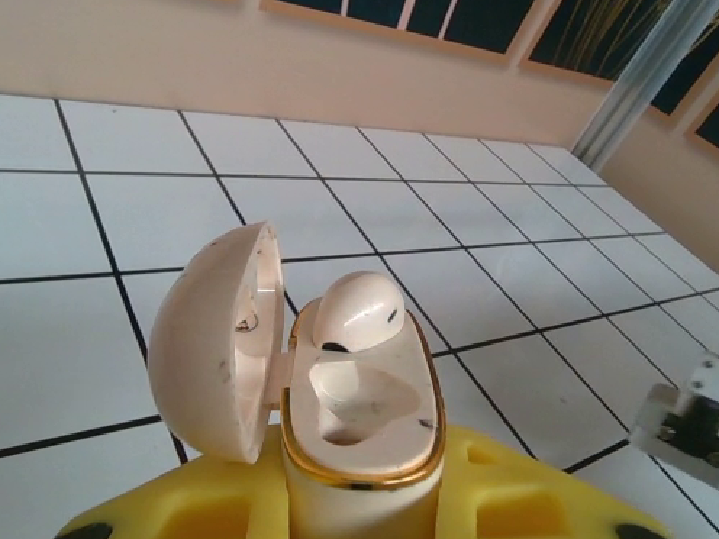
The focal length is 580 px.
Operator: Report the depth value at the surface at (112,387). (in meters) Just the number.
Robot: 0.275
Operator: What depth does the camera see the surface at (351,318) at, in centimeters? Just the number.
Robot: 9.1
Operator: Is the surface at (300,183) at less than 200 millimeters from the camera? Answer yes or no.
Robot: no
